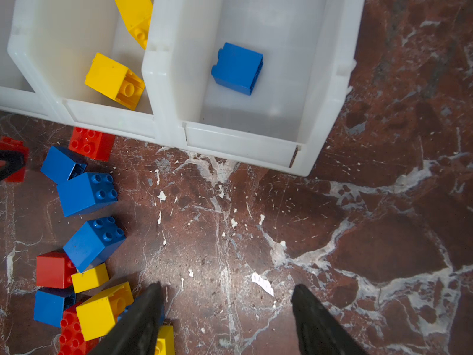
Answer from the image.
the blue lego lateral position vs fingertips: 0.6 inches right.
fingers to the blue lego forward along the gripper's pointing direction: 5.7 inches.
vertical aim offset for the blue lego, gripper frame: 3.5 inches up.
